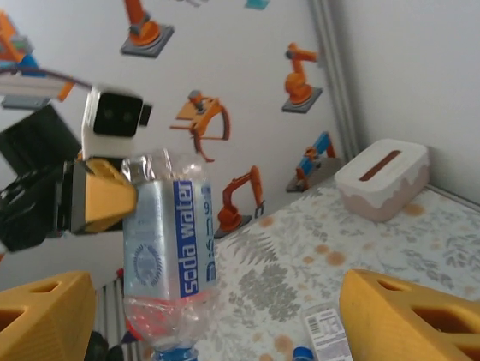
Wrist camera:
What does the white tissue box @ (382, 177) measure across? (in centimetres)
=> approximately 15.2 centimetres
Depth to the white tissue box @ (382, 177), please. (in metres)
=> approximately 0.704 metres
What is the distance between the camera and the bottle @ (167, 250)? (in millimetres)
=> approximately 222 millimetres
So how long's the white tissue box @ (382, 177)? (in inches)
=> approximately 8.4 inches
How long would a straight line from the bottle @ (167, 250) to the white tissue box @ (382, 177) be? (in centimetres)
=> approximately 61.4 centimetres
